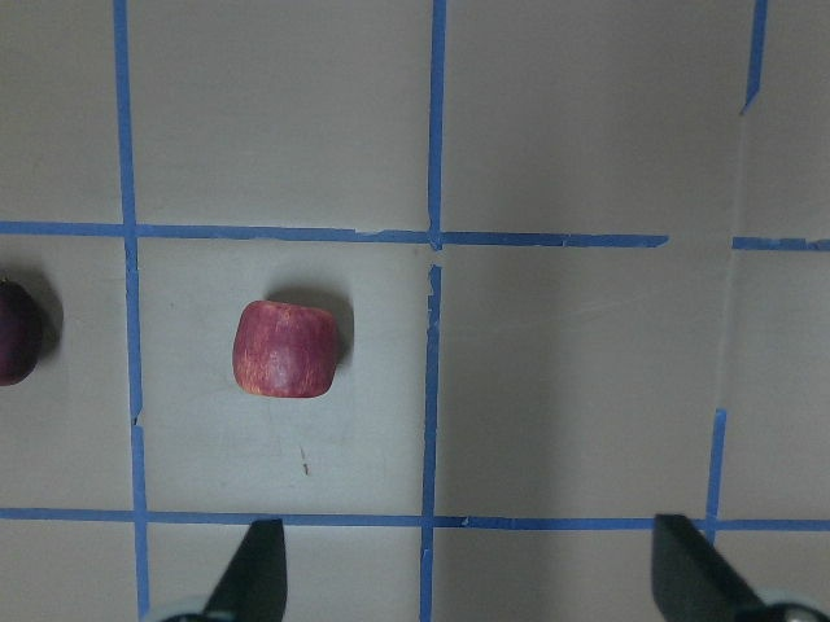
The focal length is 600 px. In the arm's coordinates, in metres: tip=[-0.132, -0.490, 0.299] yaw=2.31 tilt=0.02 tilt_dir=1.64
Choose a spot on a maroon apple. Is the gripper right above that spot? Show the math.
Maroon apple: at (287, 342)
Where the gripper would land: (430, 333)
Offset right in the picture ≈ -0.103 m
Offset up in the picture ≈ 0.004 m
Picture right, in the arm's axes = (cos(yaw), sin(yaw)) = (cos(2.31), sin(2.31)) = (-0.674, 0.739)
Picture up, in the arm's axes = (-sin(yaw), cos(yaw)) = (-0.739, -0.674)
Move = offset right · picture right + offset up · picture up = -0.103 · (-0.674, 0.739) + 0.004 · (-0.739, -0.674) = (0.066, -0.079) m
Goal = tip + move = (-0.132, -0.490) + (0.066, -0.079) = (-0.066, -0.569) m
Length of the move = √(0.066² + (-0.079)²) = 0.103 m
Lined up (within 0.02 m)? 0.103 ≥ 0.02, so no
